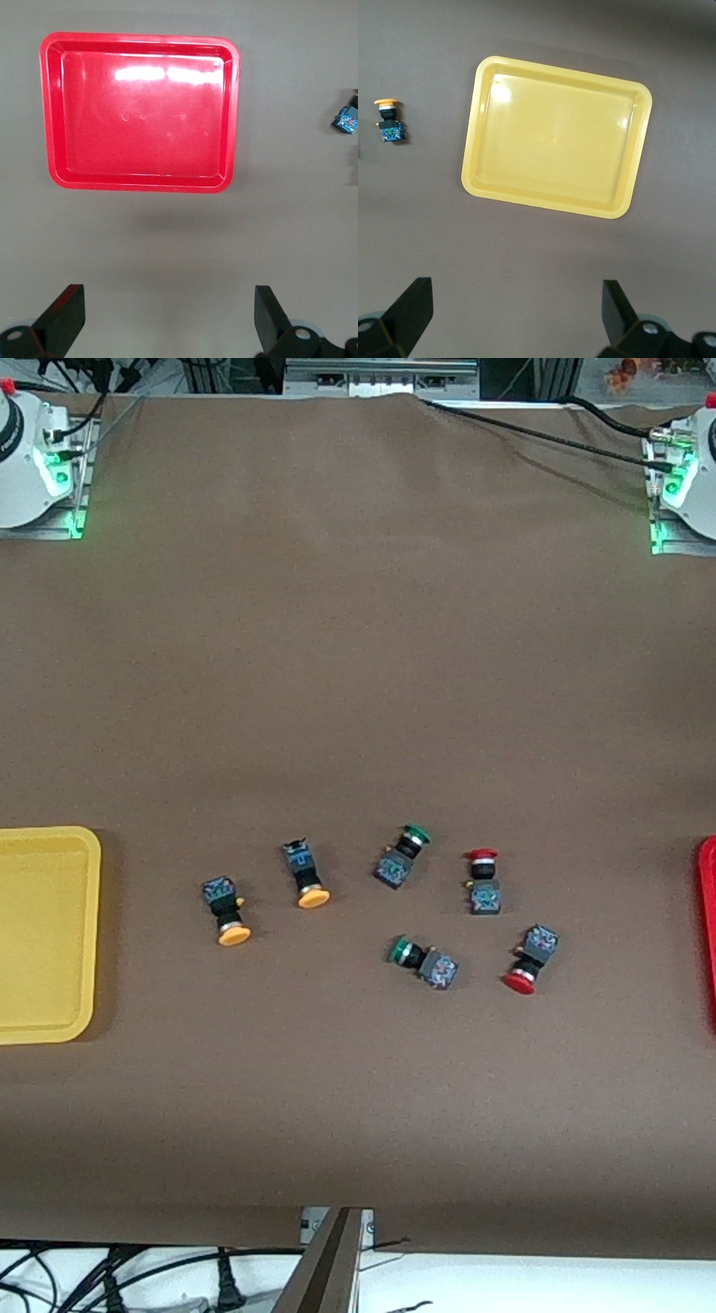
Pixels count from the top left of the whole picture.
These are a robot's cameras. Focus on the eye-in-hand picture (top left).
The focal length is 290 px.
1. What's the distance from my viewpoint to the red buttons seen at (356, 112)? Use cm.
Roughly 49.5 centimetres
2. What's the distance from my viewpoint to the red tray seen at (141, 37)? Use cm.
Roughly 46.3 centimetres
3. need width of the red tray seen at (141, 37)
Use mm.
Roughly 334 millimetres
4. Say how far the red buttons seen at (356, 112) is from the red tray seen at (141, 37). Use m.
Roughly 0.385 metres
